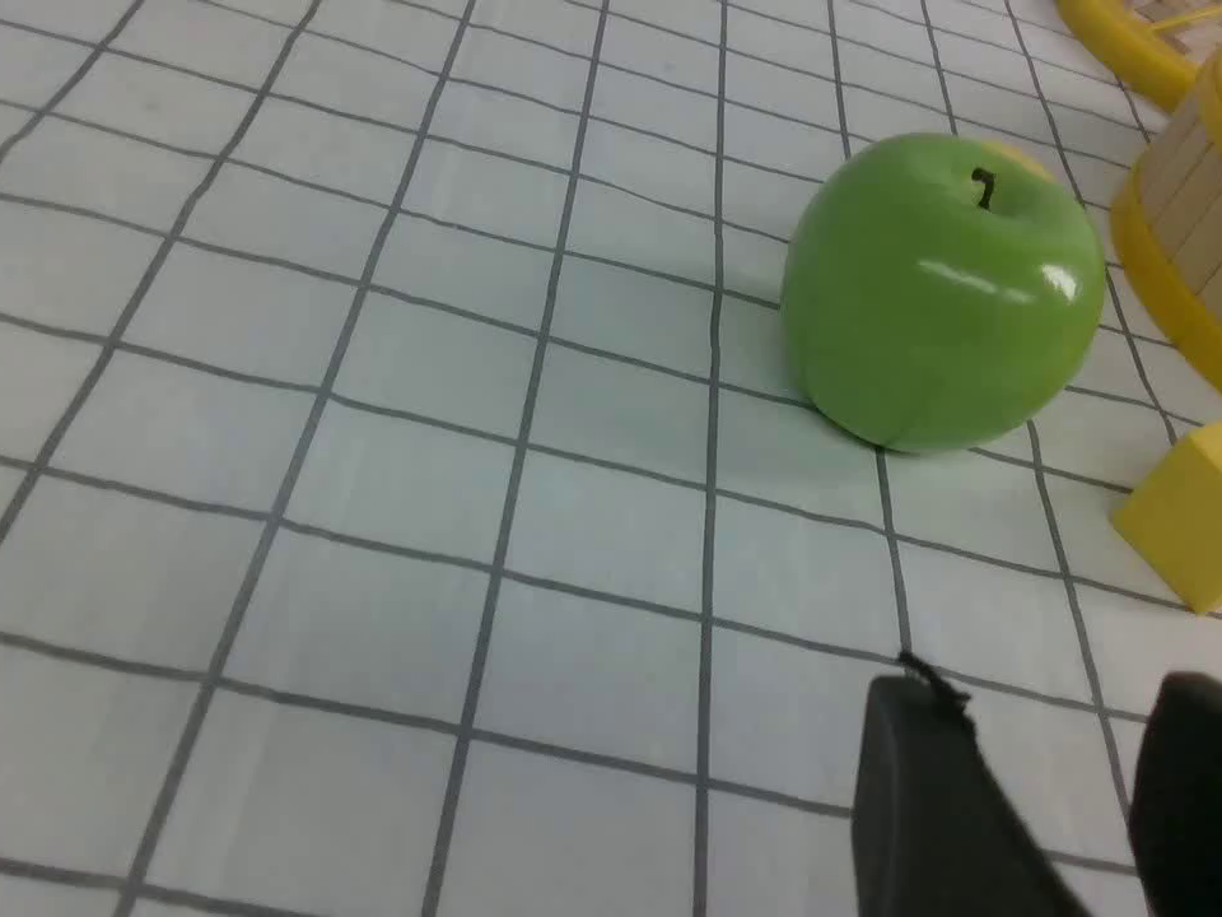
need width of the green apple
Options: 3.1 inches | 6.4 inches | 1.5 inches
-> 3.1 inches
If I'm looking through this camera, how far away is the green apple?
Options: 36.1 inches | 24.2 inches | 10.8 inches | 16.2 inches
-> 10.8 inches
